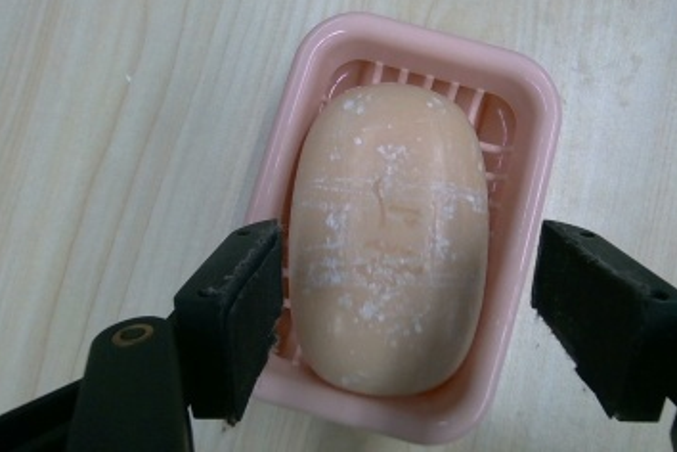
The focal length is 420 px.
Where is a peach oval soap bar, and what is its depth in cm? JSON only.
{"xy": [389, 230], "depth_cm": 11.2}
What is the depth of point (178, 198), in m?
0.157
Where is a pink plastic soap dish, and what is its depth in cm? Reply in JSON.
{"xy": [362, 48], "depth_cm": 13.6}
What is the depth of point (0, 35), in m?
0.161
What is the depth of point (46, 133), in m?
0.158
